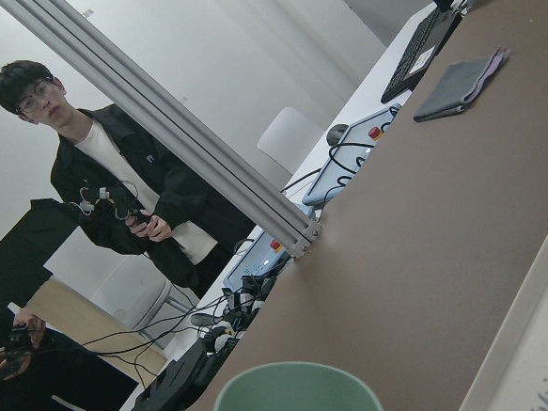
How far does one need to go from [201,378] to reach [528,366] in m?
0.511

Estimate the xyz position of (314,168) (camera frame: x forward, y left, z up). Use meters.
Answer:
(1.380, -0.127, 0.116)

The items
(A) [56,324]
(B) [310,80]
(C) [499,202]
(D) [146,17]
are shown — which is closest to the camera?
(C) [499,202]

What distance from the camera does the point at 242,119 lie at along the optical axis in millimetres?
2823

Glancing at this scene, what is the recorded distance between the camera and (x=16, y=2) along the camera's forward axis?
1.945ft

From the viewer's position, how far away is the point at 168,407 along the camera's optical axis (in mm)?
693

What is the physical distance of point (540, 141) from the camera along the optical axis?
47.0cm

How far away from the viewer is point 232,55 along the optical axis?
110.87 inches

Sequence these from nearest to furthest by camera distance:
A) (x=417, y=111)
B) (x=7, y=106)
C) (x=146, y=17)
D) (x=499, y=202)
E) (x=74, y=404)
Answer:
(x=499, y=202) → (x=417, y=111) → (x=7, y=106) → (x=74, y=404) → (x=146, y=17)

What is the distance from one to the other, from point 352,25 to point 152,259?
1922 millimetres

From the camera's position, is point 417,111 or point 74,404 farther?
point 74,404

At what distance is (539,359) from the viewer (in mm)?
309

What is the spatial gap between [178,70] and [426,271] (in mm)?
2501

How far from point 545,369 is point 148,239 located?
4.479 ft

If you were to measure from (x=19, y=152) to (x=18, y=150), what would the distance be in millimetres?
11

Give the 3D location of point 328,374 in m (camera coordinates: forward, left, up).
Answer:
(0.189, -0.024, -0.073)

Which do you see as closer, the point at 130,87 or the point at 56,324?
the point at 130,87

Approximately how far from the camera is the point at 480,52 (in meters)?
0.745

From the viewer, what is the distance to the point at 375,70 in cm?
160.5

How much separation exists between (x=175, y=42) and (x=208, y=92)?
353 millimetres

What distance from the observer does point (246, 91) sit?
2.843m

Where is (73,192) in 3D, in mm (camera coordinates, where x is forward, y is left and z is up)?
(1548, 713, 47)

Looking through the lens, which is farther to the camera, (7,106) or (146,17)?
(146,17)
